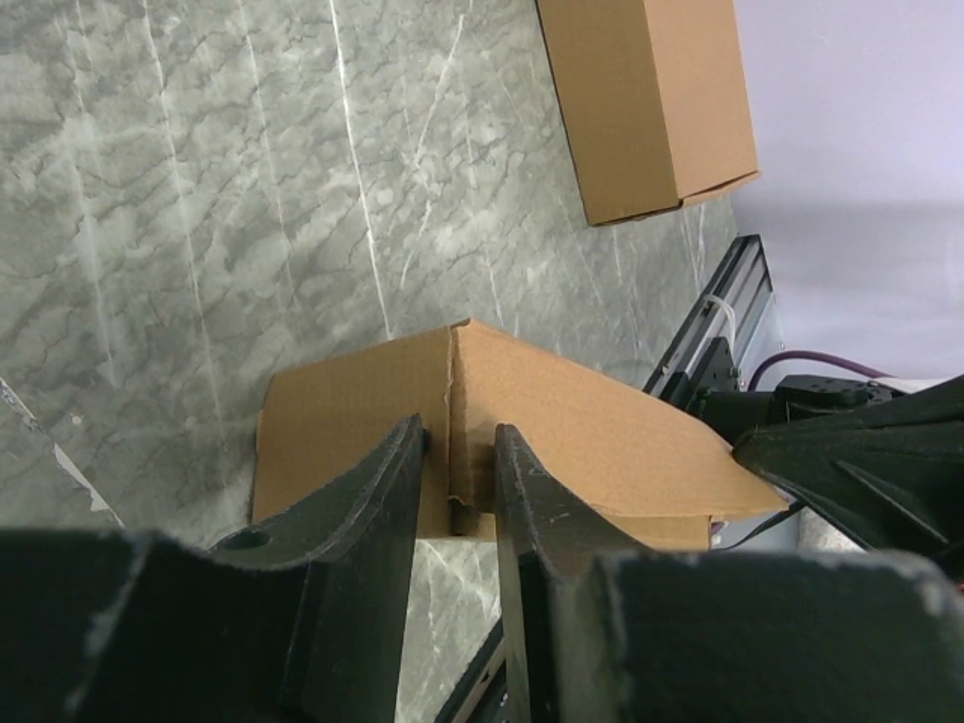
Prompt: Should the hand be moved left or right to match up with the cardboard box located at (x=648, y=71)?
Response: Right

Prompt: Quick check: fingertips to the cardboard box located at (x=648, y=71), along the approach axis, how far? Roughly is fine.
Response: 25 centimeters

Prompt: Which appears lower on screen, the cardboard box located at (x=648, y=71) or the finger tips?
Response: The finger tips

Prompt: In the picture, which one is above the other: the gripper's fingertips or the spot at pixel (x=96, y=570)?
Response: The gripper's fingertips

